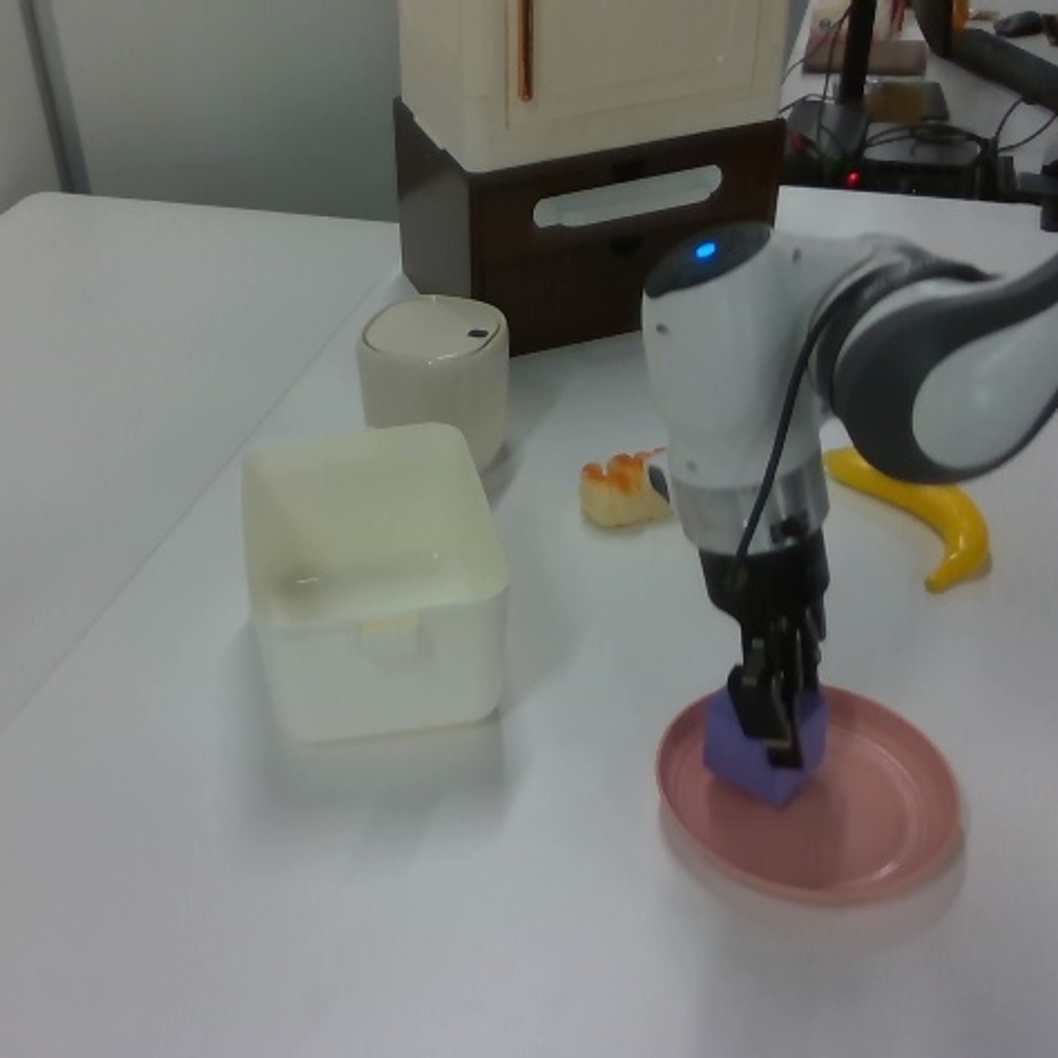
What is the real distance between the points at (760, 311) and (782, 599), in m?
0.185
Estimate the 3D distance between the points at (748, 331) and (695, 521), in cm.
12.8
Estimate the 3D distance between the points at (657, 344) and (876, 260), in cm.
12.5
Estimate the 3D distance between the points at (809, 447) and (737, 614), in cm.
11.6
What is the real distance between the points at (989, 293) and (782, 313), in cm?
10.6
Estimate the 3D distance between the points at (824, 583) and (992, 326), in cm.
21.8
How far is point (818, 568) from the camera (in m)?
0.818
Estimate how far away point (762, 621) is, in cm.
82.4
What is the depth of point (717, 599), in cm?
83.8
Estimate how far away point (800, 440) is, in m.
0.770
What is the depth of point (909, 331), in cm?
66.4
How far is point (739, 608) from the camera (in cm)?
82.6
